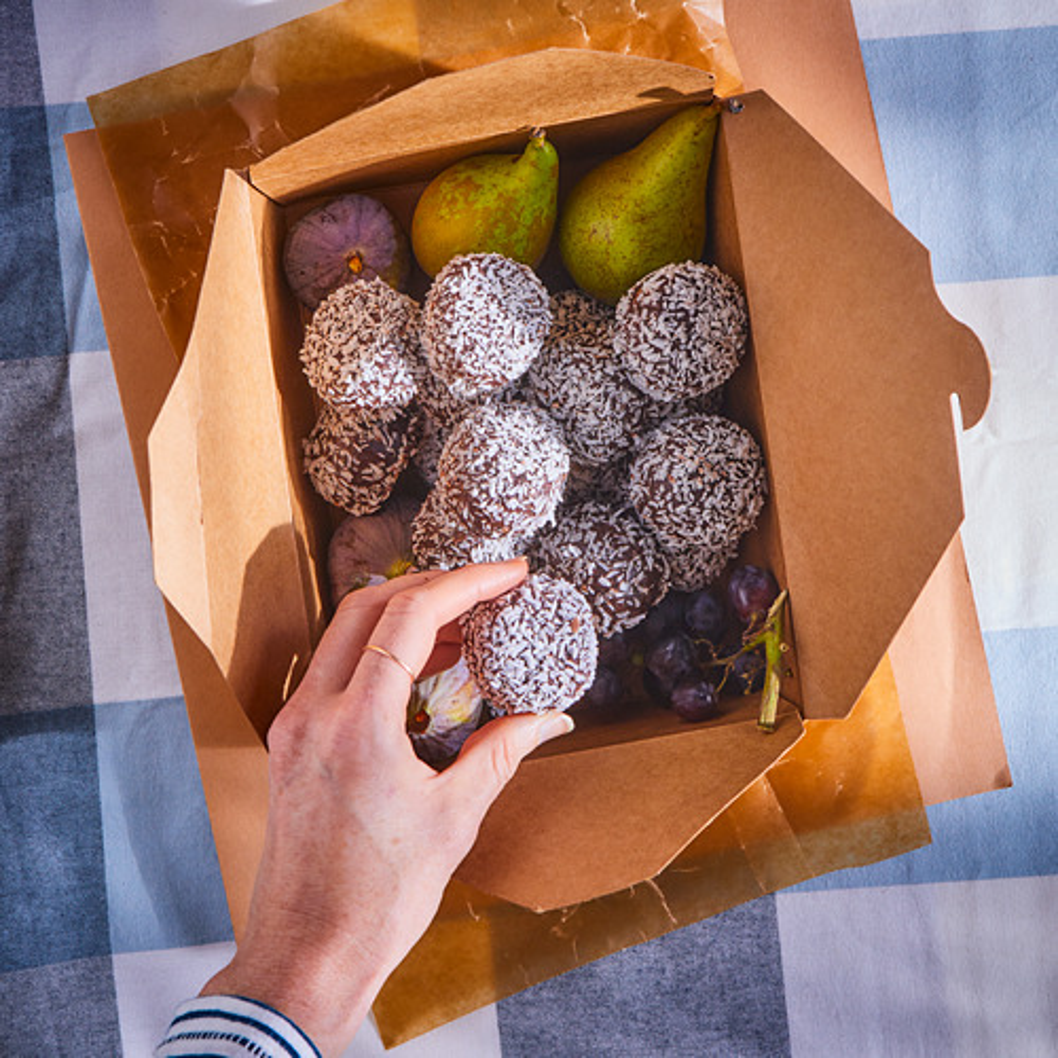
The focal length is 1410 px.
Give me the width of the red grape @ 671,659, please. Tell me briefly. Close to 0.020 metres.
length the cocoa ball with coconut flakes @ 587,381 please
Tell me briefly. About 0.067 metres.
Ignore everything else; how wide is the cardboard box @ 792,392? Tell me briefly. roughly 0.291 metres
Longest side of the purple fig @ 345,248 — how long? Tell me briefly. Approximately 0.048 metres.
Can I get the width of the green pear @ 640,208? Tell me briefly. That'd be about 0.052 metres.
